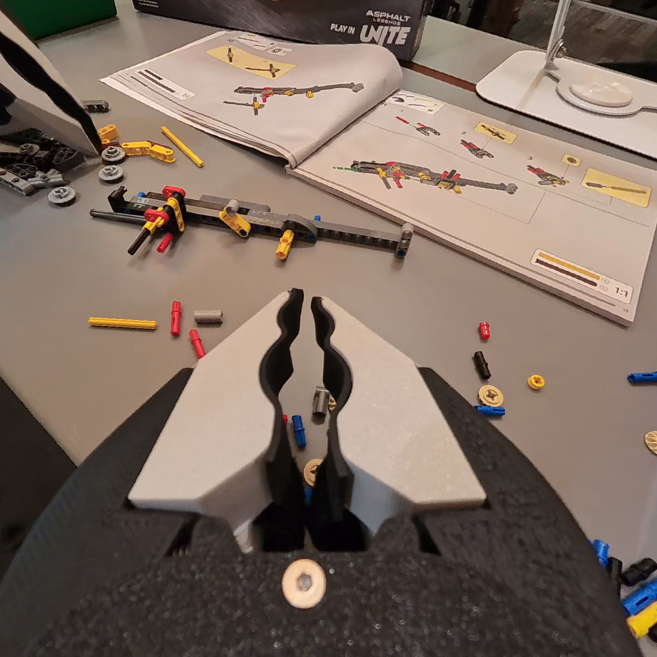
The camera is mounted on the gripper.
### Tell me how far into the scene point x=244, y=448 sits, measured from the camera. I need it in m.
About 0.072 m.

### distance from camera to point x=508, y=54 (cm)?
That's 47.7 cm.

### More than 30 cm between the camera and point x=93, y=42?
Yes.

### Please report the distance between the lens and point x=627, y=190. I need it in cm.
Roughly 31.6 cm.

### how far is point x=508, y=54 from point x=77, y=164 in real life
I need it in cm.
roughly 51.9 cm

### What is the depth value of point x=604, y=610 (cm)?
That's 5.1 cm.

